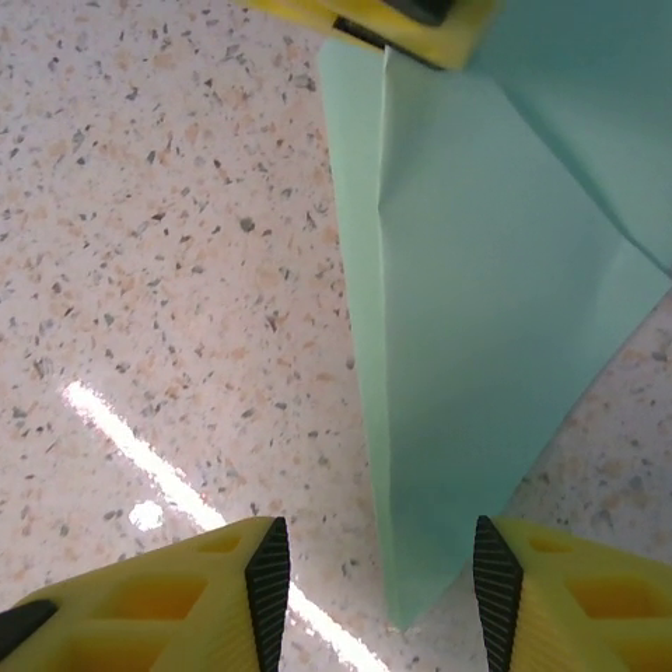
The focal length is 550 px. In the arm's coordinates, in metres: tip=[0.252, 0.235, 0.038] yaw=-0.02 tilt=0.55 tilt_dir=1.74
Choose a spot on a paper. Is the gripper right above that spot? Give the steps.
Paper: pixel (485, 308)
Spot straight below the gripper: (397, 505)
Error right in the picture ≈ 0.020 m
Error up in the picture ≈ 0.043 m
Picture right, in the arm's axes = (cos(yaw), sin(yaw)) = (cos(-0.02), sin(-0.02)) = (1.000, -0.020)
Picture up, in the arm's axes = (-sin(yaw), cos(yaw)) = (0.020, 1.000)
Move = error right · picture right + error up · picture up = 0.020 · (1.000, -0.020) + 0.043 · (0.020, 1.000) = (0.021, 0.043) m
Target = tip + move = (0.252, 0.235) + (0.021, 0.043) = (0.273, 0.278) m
Length of the move = √(0.021² + 0.043²) = 0.048 m
Lined up (within 0.02 m)? 0.048 ≥ 0.02, so no
